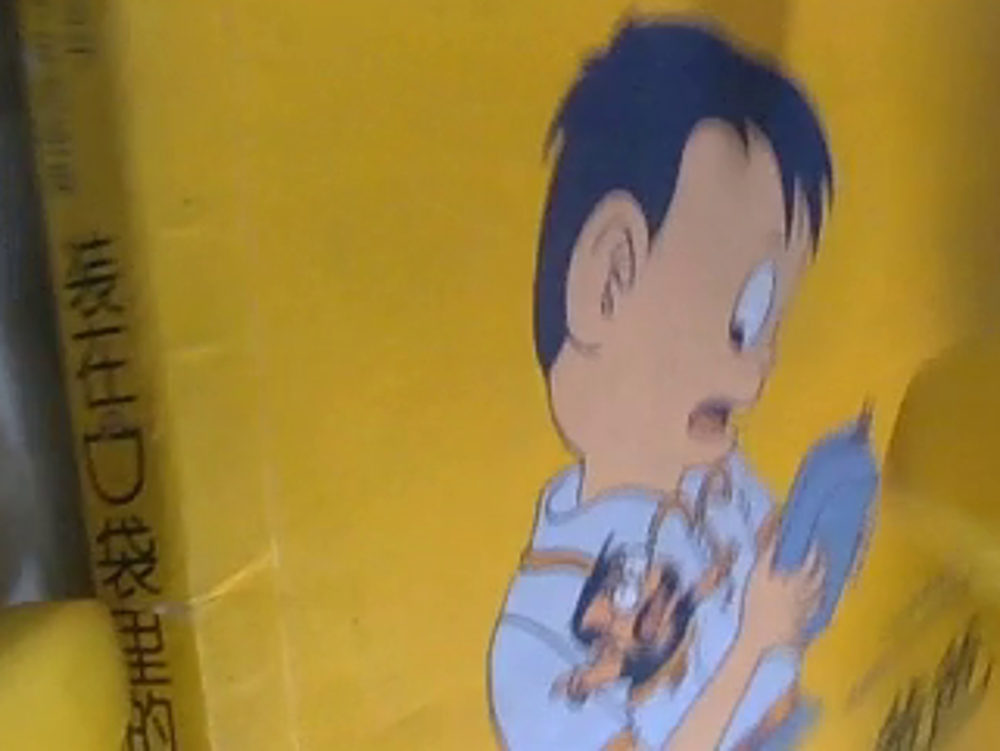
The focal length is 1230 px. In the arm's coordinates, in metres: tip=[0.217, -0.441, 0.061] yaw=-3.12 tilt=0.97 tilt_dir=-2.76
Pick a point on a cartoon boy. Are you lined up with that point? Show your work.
Cartoon boy: at (568, 266)
Where the gripper would land if lowered straight down: (430, 563)
Offset right in the image ≈ 0.019 m
Offset up in the image ≈ 0.024 m
Image right, in the arm's axes = (cos(yaw), sin(yaw)) = (cos(-3.12), sin(-3.12)) = (-1.000, -0.022)
Image up, in the arm's axes = (-sin(yaw), cos(yaw)) = (0.022, -1.000)
Move = offset right × image right + offset up × image up = 0.019 × (-1.000, -0.022) + 0.024 × (0.022, -1.000) = (-0.018, -0.024) m
Goal = tip + move = (0.217, -0.441) + (-0.018, -0.024) = (0.199, -0.465) m
Distance to move = √((-0.018)² + (-0.024)²) = 0.030 m
Lined up (within 0.02 m)? 0.030 ≥ 0.02, so no
